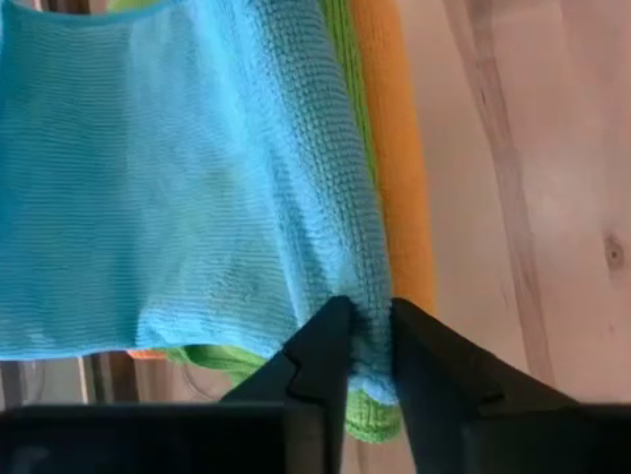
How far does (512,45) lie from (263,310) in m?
0.186

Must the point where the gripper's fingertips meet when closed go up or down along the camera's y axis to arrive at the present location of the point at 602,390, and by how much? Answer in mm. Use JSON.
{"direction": "down", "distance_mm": 54}

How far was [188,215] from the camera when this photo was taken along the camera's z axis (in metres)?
0.173

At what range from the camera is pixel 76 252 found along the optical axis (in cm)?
18.0

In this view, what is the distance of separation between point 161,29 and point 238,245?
104mm

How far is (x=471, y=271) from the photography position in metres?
0.218

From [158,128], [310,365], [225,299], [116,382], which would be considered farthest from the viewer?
[116,382]

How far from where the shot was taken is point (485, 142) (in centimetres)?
21.7

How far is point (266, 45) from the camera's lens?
115 millimetres

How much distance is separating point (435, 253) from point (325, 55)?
137 millimetres

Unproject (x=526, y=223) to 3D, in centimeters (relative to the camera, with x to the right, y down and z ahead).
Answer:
(10.7, -0.7, 21.1)

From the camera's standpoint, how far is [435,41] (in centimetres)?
22.5

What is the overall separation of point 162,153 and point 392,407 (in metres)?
0.138

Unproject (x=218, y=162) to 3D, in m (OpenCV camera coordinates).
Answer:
(-0.037, -0.029, 0.166)

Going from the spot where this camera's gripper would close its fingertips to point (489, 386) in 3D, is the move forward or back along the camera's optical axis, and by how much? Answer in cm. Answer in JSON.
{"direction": "back", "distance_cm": 4.8}

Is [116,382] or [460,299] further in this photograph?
[116,382]

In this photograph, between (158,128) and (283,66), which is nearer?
(283,66)

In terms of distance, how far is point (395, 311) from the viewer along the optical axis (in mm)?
97

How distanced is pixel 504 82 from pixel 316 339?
194mm

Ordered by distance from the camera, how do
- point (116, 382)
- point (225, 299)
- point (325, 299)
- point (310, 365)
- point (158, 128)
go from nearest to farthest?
point (310, 365) < point (325, 299) < point (225, 299) < point (158, 128) < point (116, 382)

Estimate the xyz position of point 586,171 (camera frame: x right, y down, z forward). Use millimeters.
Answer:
(134, -32, 204)

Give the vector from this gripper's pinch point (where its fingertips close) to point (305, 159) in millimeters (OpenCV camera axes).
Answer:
(-16, -40, 0)

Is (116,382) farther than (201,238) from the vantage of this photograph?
Yes

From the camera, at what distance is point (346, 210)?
10.3cm

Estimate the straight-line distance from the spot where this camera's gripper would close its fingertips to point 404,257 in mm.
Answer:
20

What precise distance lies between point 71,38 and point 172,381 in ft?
0.624

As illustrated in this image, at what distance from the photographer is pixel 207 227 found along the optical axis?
0.165 meters
